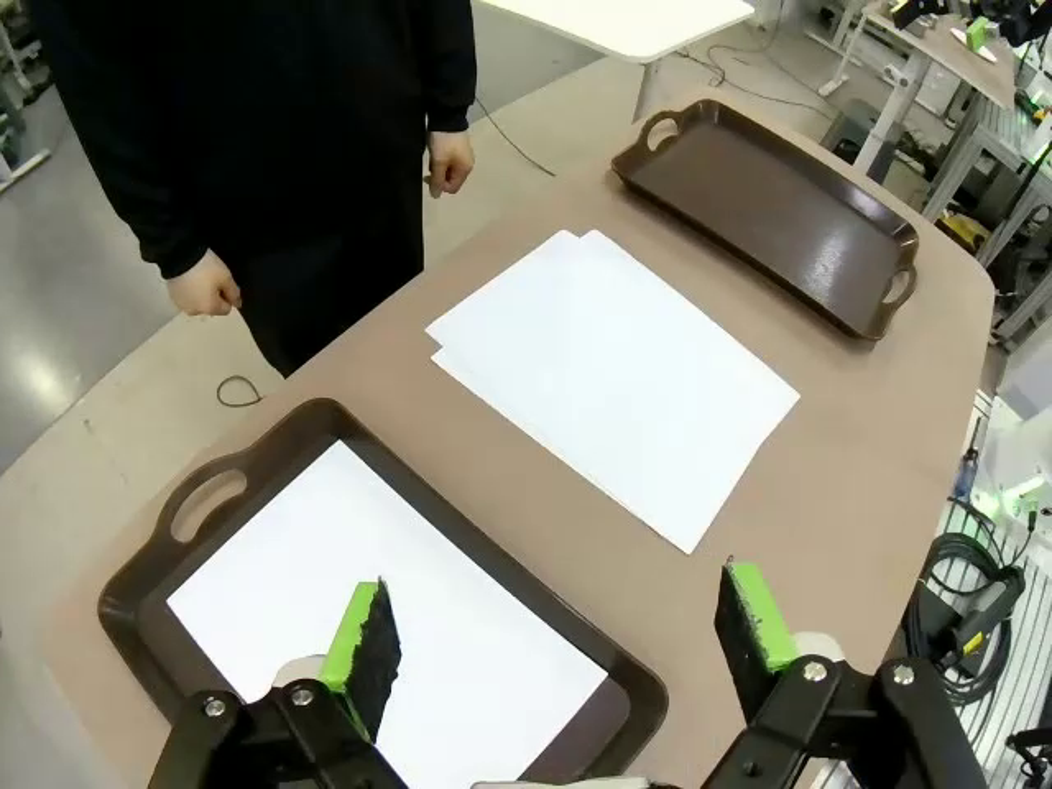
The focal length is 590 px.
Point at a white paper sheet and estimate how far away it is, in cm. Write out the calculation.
Position in the image: (579, 344)
Edges: (494, 280), (744, 471)
Span in the image = sqrt((744 - 494)^2 + (471 - 280)^2) = 315 px
True span: about 31.5 cm
Depth = focal length * true span / span in the image = 590 * 31.5 / 315 = 59.0 cm
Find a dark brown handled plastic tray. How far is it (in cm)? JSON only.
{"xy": [776, 206], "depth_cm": 71.7}
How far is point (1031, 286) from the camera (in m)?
1.807
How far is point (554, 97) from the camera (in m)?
2.331
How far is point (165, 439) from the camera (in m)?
1.427
